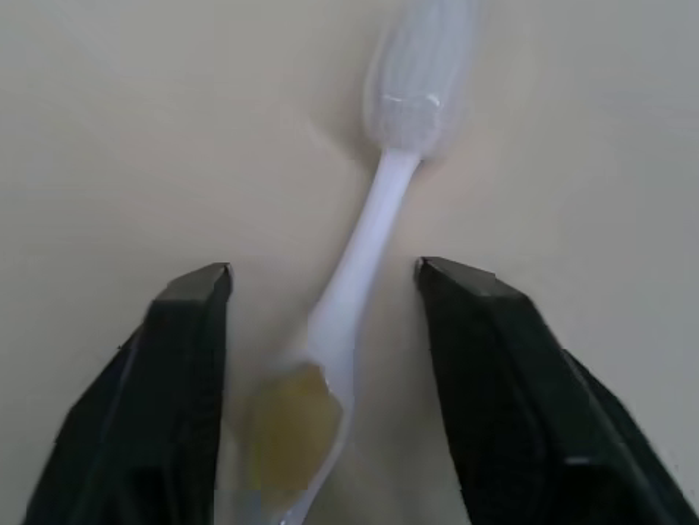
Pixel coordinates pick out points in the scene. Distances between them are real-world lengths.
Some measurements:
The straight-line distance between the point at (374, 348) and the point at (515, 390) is 37 mm.
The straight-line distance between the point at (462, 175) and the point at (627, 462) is 62 mm.
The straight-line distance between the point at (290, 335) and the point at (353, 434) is 20 mm.
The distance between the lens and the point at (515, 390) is 65 mm.
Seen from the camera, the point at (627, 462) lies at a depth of 62 mm.
